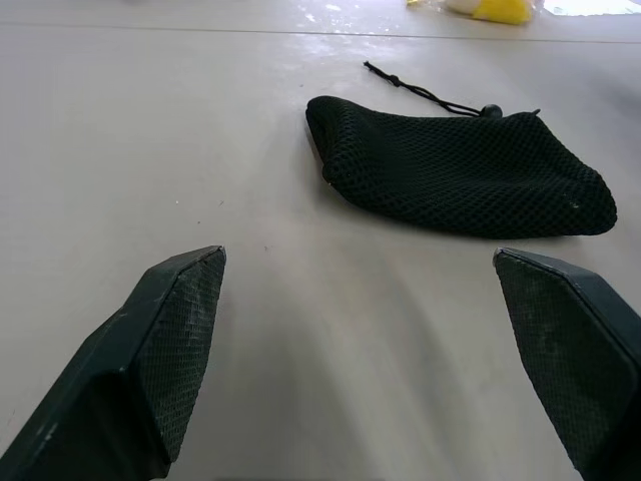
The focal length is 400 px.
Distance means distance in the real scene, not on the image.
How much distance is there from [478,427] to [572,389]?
56 millimetres

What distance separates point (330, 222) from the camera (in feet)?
0.541

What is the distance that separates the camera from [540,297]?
8.2 cm

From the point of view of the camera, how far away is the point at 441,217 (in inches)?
6.54

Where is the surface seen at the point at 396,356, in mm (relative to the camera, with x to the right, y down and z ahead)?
(25, 37, 128)

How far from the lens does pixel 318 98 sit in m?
0.205

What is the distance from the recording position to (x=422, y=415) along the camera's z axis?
0.384ft

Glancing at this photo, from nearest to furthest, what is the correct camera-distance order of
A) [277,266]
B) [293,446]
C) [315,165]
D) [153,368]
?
[153,368]
[293,446]
[277,266]
[315,165]

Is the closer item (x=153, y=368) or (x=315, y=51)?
(x=153, y=368)

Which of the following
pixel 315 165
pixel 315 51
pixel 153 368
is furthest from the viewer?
pixel 315 51

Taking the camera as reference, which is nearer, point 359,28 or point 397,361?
point 397,361

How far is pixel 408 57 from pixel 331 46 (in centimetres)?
5.8

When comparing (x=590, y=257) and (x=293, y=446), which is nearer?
(x=293, y=446)

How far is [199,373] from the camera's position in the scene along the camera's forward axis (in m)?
0.082

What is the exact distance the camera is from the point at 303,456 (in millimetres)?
104

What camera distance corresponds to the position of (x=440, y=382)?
12.4 centimetres

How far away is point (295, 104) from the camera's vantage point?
224 millimetres

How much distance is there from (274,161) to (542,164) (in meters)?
0.134

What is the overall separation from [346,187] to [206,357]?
98mm

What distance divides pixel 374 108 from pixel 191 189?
12.4 centimetres

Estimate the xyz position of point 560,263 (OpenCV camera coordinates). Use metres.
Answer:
(0.051, 0.005, 0.083)

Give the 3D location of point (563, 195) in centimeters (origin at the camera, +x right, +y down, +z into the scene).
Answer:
(10.8, -2.0, 17.4)

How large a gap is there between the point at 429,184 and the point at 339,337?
0.086m
